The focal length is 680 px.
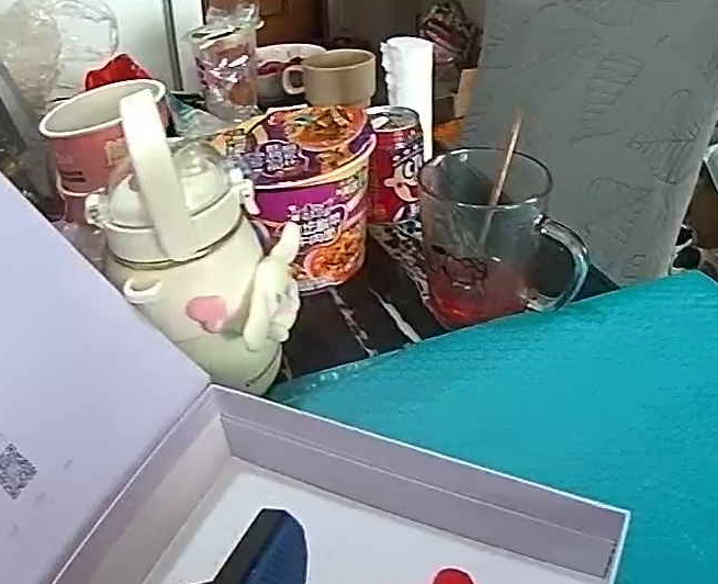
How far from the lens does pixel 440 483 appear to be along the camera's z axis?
305mm

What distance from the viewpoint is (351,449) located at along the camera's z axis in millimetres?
322

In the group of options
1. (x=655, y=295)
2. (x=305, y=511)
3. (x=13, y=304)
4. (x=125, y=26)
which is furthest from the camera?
(x=125, y=26)

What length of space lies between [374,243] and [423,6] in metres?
2.685

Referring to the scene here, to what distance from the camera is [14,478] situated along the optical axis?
0.889 ft

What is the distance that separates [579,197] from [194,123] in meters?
0.460

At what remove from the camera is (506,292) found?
16.97 inches

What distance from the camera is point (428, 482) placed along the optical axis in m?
0.308

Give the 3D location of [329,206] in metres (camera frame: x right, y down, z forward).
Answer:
(-0.021, -0.060, 0.475)

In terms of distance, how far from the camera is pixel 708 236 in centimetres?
162.1

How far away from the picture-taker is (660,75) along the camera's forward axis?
0.673 m

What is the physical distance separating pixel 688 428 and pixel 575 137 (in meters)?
0.513

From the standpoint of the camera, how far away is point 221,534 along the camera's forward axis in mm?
335

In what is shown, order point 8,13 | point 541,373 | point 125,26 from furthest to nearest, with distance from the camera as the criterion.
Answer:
point 125,26
point 8,13
point 541,373

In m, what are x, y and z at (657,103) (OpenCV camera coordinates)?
(0.323, -0.217, 0.680)

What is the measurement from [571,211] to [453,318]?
39.6 cm

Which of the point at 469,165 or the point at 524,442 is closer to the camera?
the point at 524,442

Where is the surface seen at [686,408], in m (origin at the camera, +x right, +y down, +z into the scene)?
(0.192, 0.069, 0.361)

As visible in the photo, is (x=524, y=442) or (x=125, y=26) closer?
(x=524, y=442)

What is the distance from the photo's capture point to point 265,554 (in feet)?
0.330

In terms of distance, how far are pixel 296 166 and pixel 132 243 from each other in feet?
0.513

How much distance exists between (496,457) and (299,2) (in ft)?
12.675

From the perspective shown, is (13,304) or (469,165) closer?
(13,304)
